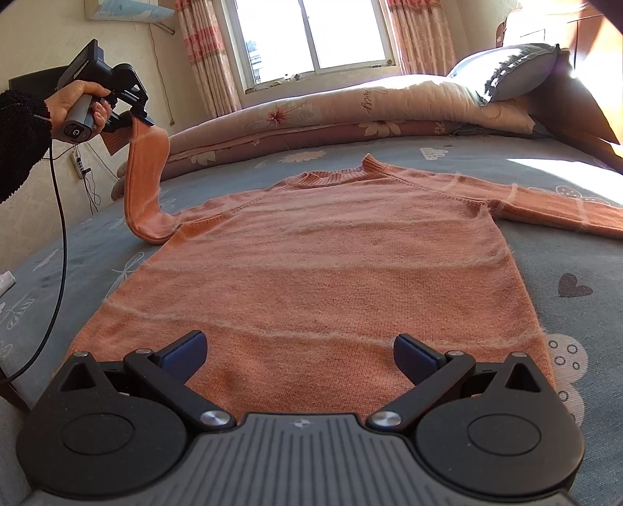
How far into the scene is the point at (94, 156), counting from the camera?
160.9 cm.
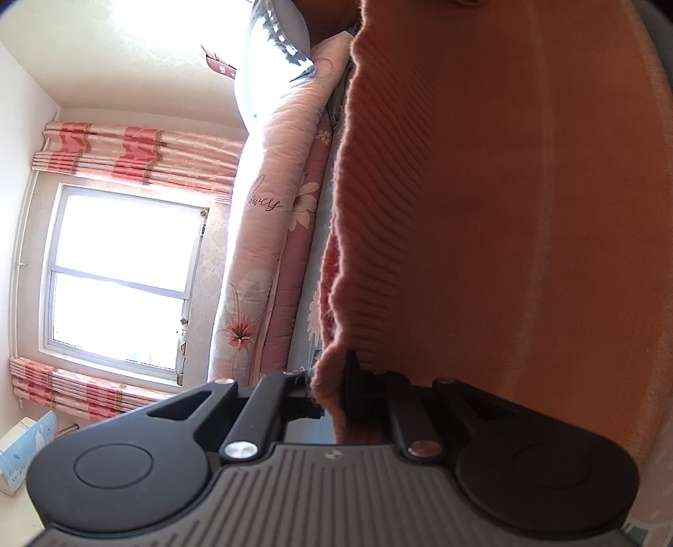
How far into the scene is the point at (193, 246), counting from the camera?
221.3 cm.
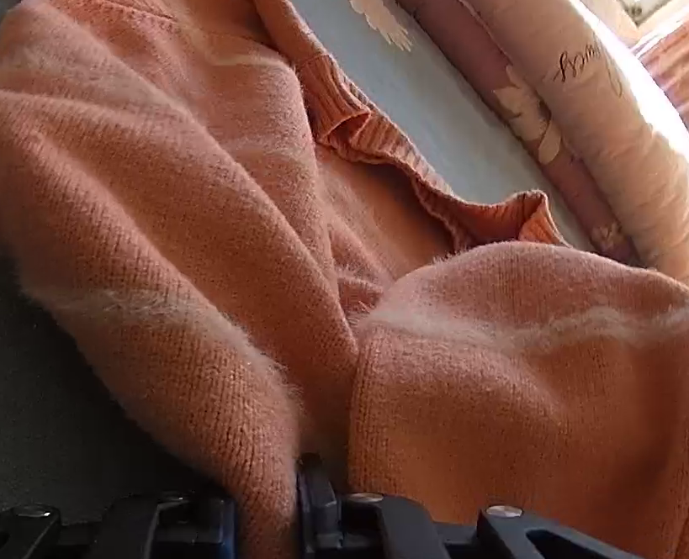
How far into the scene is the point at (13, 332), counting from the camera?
15.4 cm.
